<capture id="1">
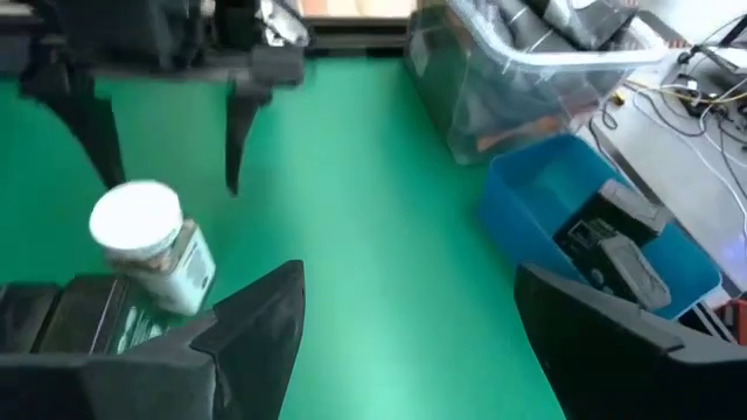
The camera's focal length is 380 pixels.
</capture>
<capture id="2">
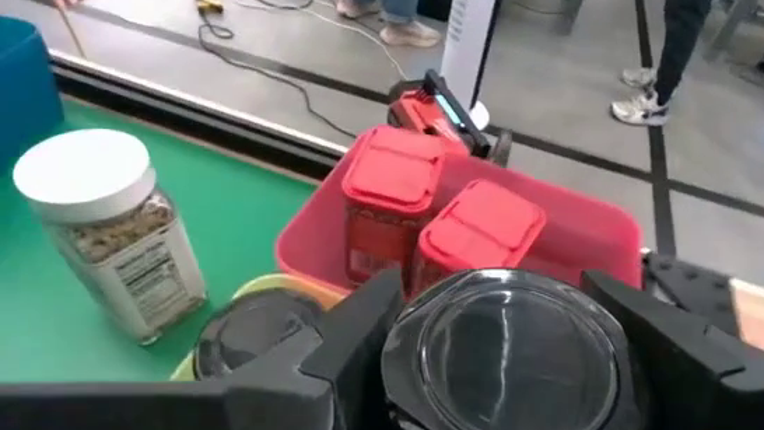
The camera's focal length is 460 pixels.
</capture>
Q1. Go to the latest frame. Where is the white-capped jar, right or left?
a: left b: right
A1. a

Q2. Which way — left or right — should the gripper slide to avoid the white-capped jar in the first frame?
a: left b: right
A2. b

